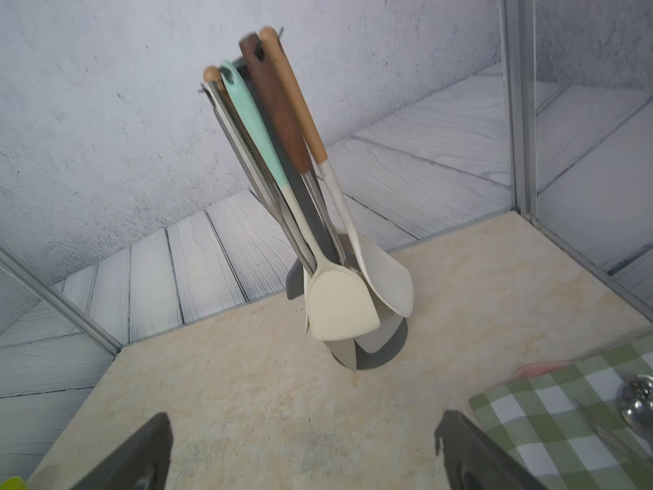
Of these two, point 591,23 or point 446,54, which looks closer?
point 591,23

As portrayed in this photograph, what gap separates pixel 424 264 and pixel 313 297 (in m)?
0.267

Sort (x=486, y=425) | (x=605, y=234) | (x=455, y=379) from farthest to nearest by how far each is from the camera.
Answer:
1. (x=605, y=234)
2. (x=455, y=379)
3. (x=486, y=425)

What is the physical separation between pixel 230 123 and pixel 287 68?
0.065 metres

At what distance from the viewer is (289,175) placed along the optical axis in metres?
0.285

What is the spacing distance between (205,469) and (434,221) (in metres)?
0.589

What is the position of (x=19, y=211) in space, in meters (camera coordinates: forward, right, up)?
(0.603, -0.723, 0.075)

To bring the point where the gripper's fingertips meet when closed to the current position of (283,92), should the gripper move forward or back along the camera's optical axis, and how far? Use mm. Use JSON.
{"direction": "forward", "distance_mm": 154}

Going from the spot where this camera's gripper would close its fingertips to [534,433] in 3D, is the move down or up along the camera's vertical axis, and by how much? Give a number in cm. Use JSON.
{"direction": "down", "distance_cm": 11.6}

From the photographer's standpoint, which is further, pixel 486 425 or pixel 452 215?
pixel 452 215

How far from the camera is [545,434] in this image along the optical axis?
26.8 cm

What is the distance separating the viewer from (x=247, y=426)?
413 millimetres

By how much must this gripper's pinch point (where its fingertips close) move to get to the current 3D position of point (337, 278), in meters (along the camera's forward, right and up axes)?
(0.245, 0.018, 0.016)

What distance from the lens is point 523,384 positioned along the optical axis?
0.313m

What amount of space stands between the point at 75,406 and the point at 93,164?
1.978ft

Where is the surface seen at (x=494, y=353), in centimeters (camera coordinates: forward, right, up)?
(35.9, 21.3, -13.1)

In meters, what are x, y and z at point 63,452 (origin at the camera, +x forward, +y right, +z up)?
(0.527, -0.565, -0.414)

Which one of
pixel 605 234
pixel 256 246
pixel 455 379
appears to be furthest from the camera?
pixel 256 246

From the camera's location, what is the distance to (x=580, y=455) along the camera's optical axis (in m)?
0.249

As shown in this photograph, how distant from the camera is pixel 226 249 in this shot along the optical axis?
2.189ft

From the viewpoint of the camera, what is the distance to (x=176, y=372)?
580 mm

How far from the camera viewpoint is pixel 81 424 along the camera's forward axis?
573 mm

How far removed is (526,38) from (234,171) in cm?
52.3

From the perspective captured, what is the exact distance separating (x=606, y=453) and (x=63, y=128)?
892mm

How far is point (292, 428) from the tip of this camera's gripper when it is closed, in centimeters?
35.2

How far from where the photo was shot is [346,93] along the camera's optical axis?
0.503 meters

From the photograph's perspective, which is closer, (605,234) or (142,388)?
(605,234)
